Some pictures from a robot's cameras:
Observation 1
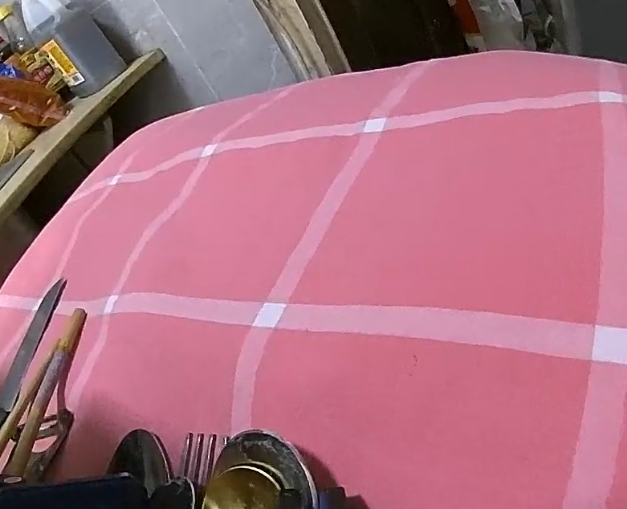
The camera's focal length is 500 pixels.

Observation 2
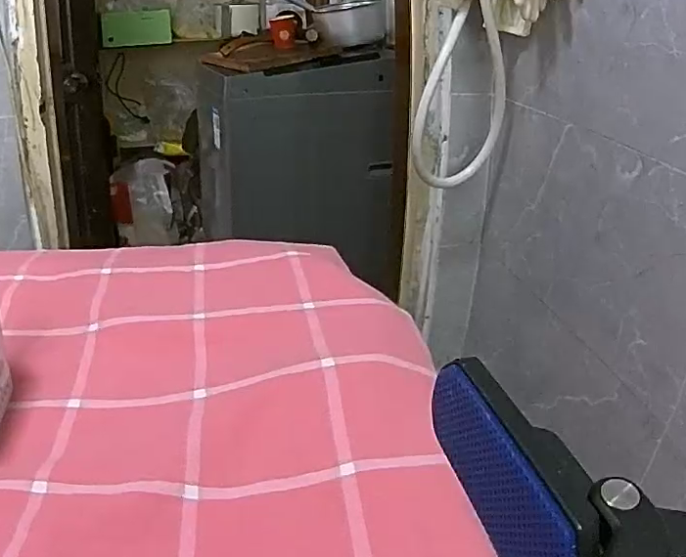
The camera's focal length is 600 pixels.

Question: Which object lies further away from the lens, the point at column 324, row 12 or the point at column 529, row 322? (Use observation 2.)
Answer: The point at column 324, row 12 is the more distant one.

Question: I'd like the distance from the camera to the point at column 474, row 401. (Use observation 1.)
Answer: 106 mm or so.

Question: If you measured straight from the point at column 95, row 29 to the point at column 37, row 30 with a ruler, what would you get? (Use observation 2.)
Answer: Looks like 960 mm.

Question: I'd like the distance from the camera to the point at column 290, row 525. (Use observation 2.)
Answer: That's 353 mm.

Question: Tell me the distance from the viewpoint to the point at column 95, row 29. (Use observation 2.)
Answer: 1694 mm, roughly.

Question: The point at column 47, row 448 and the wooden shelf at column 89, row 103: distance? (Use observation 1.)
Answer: The distance is about 636 mm.

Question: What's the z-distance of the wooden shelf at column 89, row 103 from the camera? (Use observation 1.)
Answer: About 687 mm.

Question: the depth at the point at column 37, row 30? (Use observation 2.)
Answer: About 856 mm from the camera.

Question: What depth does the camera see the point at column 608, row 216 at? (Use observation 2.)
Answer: 798 mm.

